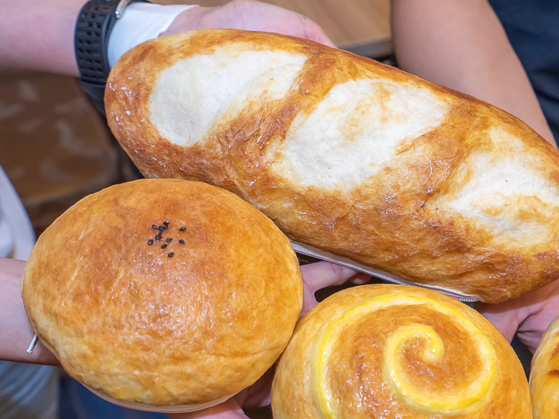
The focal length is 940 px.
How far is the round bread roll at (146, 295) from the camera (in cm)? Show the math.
Endpoints: (22, 292), (303, 292)
Actual span ≈ 13.2 cm
Span in the image = 303 - 22 = 281 px
Distance = focal length · actual span / span in the image = 940 · 13.2 / 281 = 44.2 cm
